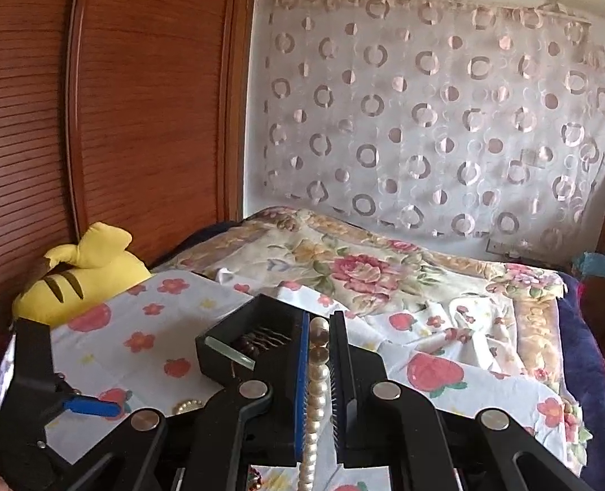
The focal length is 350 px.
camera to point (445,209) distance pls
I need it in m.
About 1.996 meters.

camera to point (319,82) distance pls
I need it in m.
About 2.047 meters.

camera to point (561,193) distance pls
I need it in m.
About 1.599 meters.

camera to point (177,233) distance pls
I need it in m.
About 1.291 meters.

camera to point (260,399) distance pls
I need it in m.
About 0.077 meters.

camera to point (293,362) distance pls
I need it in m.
About 0.093 meters.

